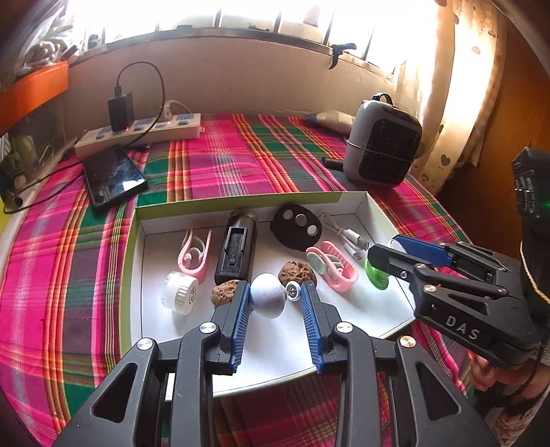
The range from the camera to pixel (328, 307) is 9.4 cm.
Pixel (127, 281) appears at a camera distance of 11.2 cm.
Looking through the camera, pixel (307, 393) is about 11.2 cm away.
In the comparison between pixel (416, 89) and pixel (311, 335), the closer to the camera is pixel (311, 335).
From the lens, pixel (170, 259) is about 15.9 cm away.
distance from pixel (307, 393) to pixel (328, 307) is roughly 7.5 cm
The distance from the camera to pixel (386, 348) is 6.7 cm.
